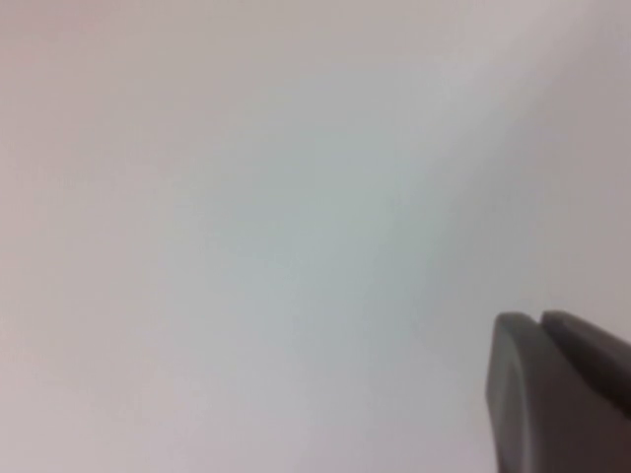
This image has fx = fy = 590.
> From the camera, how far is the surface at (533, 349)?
10 centimetres
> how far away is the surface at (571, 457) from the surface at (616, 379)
3 centimetres
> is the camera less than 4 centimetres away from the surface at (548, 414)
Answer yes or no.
No
